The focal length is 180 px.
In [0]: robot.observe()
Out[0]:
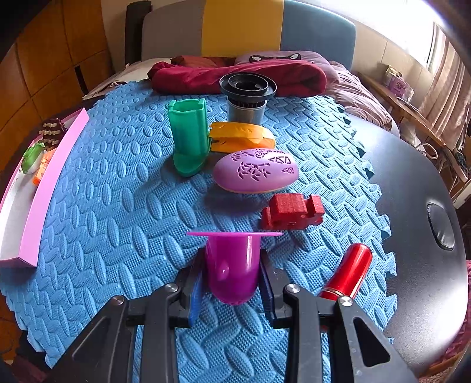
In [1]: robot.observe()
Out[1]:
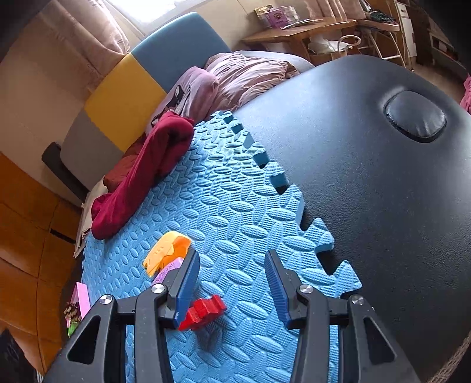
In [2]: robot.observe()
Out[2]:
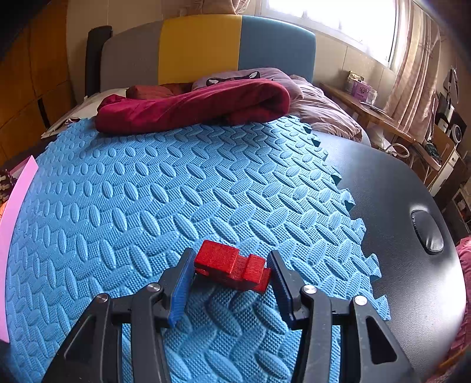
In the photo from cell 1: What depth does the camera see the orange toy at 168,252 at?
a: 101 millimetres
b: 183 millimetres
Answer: b
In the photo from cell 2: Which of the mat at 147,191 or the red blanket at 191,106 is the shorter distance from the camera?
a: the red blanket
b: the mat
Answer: b
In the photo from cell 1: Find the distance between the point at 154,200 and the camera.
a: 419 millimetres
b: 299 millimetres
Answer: b
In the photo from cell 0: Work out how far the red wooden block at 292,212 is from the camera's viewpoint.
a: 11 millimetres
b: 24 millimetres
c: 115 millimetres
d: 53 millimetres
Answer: c
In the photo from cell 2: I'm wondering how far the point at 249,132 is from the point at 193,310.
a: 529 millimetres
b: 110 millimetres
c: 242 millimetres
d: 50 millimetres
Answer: c
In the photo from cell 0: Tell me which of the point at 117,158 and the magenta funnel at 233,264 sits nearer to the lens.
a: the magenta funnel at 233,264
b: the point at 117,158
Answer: a
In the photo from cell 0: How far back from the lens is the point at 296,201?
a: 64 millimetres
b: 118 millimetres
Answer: b
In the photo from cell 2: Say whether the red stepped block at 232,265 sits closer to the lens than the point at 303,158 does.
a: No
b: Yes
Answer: b
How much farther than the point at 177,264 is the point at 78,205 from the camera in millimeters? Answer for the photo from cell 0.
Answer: 24 millimetres
